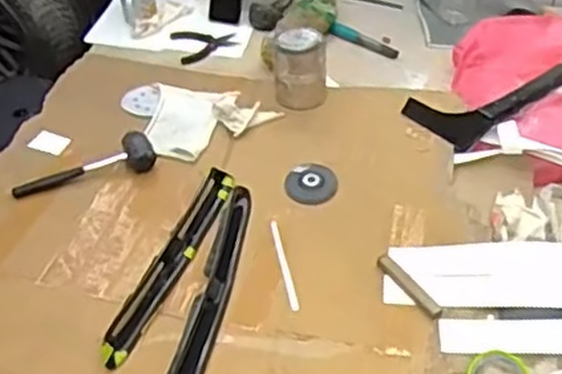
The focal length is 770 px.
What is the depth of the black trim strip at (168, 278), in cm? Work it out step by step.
Edge pixels: (230, 175), (104, 366)
Real size parallel to the image plane ≈ 36.5 cm
Apparent size = √((230 − 104)² + (366 − 175)²) = 229 px
Distance = focal length × real size ÷ apparent size = 770 × 36.5 ÷ 229 = 122.7 cm
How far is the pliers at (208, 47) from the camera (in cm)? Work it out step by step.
Edge pixels: (180, 58), (237, 44)
Real size parallel to the image plane ≈ 12.9 cm
Apparent size = √((237 − 180)² + (58 − 44)²) = 59 px
Distance = focal length × real size ÷ apparent size = 770 × 12.9 ÷ 59 = 168.4 cm
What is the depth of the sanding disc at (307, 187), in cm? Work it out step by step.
Edge pixels: (284, 184), (338, 184)
Real size parallel to the image plane ≈ 9.5 cm
Apparent size = 338 − 284 = 54 px
Distance = focal length × real size ÷ apparent size = 770 × 9.5 ÷ 54 = 135.5 cm
